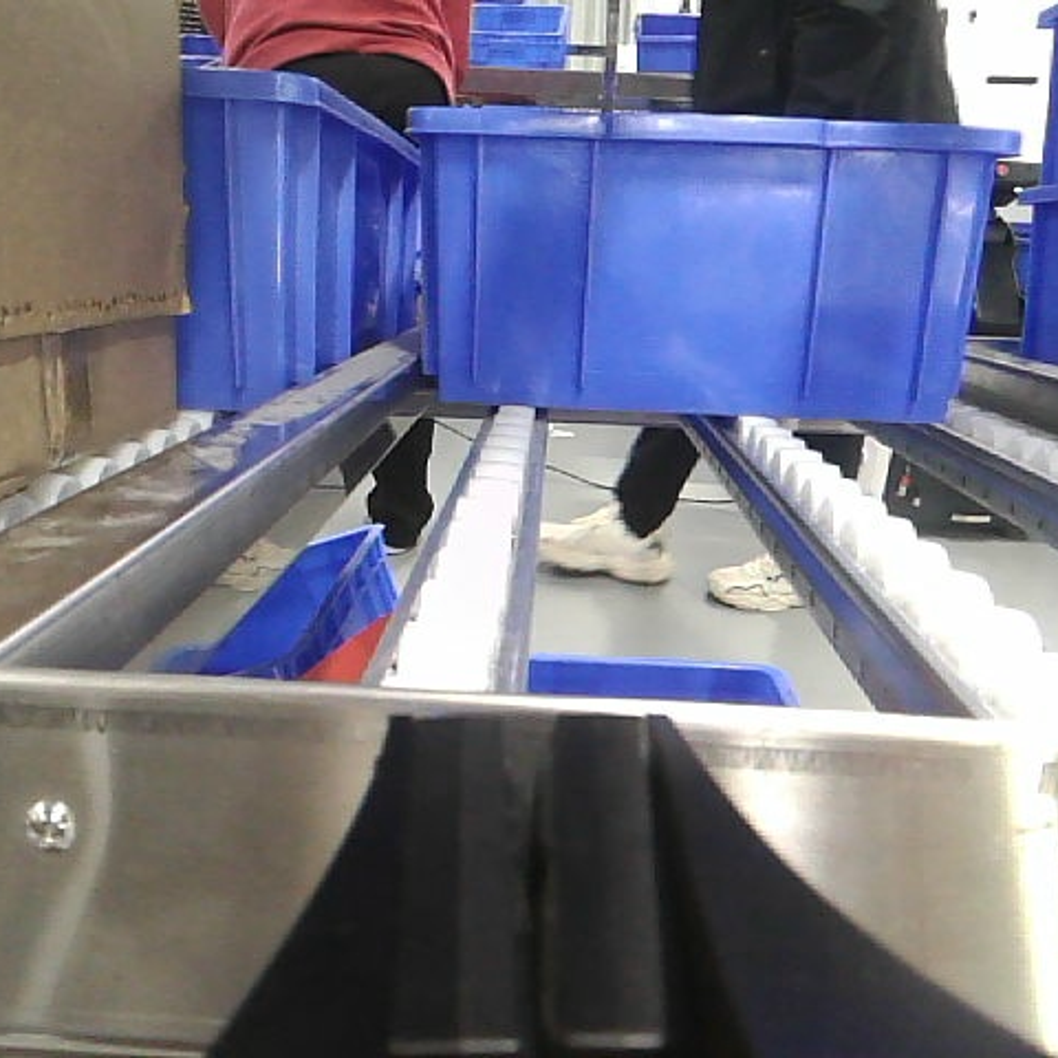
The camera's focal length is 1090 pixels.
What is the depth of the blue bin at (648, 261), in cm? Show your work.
Physical size ≈ 33.1 cm
Endpoints: (427, 253), (976, 275)
Apparent size = sqrt((976 - 427)^2 + (275 - 253)^2) = 549 px
Distance from the camera = focal length * physical size / apparent size = 1090 * 33.1 / 549 = 65.7 cm
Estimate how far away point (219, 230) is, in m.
0.581
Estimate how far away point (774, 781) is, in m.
0.194
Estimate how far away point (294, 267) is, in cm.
62.9
